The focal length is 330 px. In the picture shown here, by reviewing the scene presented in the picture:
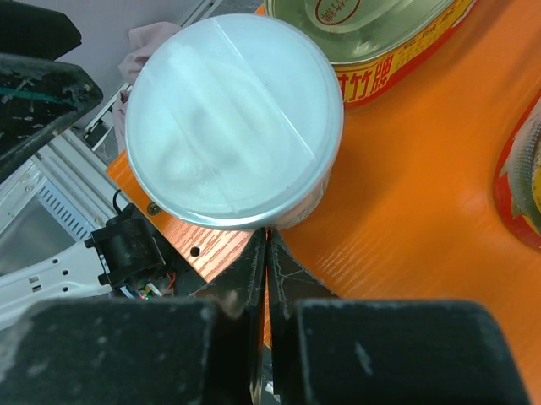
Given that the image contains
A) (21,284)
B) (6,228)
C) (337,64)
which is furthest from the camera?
(6,228)

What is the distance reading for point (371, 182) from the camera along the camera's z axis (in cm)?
15.6

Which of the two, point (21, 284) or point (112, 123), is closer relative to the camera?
point (21, 284)

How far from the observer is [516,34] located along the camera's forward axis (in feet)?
0.505

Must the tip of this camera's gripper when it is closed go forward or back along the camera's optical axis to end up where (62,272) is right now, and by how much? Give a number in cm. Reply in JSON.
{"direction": "forward", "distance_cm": 21.1}

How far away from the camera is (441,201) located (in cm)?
15.0

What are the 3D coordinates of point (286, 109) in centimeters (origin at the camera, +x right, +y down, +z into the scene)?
(0.5, -2.7, 9.6)

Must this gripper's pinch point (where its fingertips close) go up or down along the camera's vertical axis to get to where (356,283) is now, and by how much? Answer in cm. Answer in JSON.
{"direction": "down", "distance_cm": 2.0}

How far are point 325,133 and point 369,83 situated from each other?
0.199 feet

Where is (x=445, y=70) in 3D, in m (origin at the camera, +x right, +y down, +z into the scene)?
(0.084, -0.064, 0.157)

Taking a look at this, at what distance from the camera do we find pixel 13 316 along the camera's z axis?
0.333 metres

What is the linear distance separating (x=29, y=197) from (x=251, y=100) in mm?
643

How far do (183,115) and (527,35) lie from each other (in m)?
0.164

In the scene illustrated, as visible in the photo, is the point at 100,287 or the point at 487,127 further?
the point at 100,287

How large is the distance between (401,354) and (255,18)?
0.102 m

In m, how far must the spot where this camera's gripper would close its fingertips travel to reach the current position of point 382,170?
0.064

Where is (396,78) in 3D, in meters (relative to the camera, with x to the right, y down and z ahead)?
(0.058, -0.058, 0.150)

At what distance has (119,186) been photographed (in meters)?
0.176

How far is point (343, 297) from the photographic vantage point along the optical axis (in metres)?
0.151

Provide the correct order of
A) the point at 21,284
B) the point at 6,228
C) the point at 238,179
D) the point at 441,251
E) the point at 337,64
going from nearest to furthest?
the point at 238,179
the point at 337,64
the point at 441,251
the point at 21,284
the point at 6,228

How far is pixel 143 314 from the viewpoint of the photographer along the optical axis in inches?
1.32

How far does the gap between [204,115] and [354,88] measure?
2.82 inches

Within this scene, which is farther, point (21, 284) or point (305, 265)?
point (21, 284)

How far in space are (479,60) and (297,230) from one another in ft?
0.388

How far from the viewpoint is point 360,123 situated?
16.0cm

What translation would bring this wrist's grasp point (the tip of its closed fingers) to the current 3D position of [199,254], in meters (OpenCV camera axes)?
(-0.034, 0.009, 0.016)

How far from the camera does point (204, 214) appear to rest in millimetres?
95
